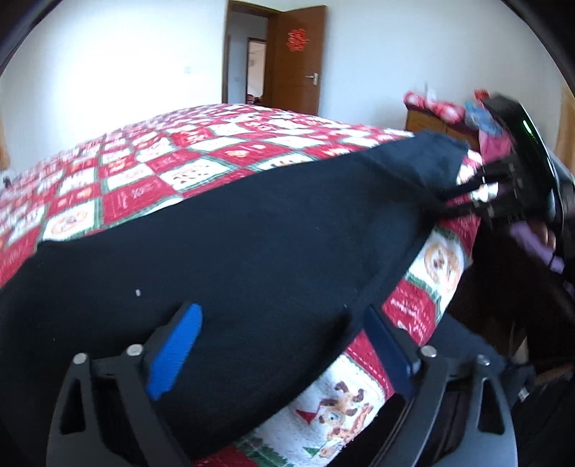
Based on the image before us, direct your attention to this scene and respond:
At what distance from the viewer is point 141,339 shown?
0.089 m

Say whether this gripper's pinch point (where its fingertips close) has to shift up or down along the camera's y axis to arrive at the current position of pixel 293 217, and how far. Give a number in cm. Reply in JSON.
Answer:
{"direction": "up", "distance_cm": 5.6}

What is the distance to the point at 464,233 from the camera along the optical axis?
18.7 cm

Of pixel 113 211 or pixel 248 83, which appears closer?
pixel 113 211

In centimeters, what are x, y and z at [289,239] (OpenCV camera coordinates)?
(0.6, -0.4, 15.4)

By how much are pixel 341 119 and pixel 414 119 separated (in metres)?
1.148

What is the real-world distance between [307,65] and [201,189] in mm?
2756

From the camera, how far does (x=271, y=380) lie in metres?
0.091

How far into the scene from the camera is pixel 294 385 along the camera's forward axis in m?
0.093

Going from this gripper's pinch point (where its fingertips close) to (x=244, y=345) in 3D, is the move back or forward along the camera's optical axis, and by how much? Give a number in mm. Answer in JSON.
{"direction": "back", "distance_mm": 30}

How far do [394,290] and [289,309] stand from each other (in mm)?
84

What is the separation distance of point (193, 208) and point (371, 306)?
0.142 meters

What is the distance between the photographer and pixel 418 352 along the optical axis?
6.5 centimetres

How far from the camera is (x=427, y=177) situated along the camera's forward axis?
0.234 meters

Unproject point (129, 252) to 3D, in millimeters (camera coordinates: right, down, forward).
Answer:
(-100, 5, 121)

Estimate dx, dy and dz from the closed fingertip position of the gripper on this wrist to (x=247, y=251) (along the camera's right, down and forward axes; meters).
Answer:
(-0.021, -0.031, 0.011)

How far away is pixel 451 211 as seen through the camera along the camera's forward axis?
181 mm

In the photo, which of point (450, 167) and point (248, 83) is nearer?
point (450, 167)

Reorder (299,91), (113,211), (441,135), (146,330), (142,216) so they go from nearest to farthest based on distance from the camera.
(146,330) < (142,216) < (113,211) < (441,135) < (299,91)

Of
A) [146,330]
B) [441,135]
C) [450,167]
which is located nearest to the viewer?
[146,330]

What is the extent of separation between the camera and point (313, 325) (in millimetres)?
113

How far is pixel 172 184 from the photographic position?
0.232 m

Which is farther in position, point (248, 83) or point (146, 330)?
point (248, 83)

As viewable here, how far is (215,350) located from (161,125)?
89.1 cm

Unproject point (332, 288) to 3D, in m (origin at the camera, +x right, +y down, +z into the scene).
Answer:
(0.032, 0.027, 0.130)

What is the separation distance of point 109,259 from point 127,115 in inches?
92.65

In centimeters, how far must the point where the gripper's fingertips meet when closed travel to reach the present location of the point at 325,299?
2.7
